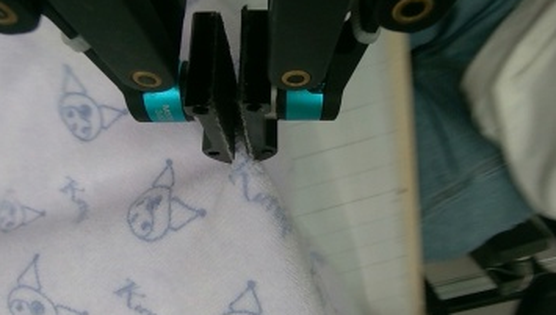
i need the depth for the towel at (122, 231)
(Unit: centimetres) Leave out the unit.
15.3
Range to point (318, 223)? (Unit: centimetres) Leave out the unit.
20.5
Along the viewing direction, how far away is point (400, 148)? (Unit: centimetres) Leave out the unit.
18.2
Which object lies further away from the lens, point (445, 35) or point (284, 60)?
point (445, 35)
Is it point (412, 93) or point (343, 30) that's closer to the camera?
point (343, 30)
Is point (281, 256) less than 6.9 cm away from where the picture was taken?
no
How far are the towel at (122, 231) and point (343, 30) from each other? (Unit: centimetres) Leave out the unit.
13.0
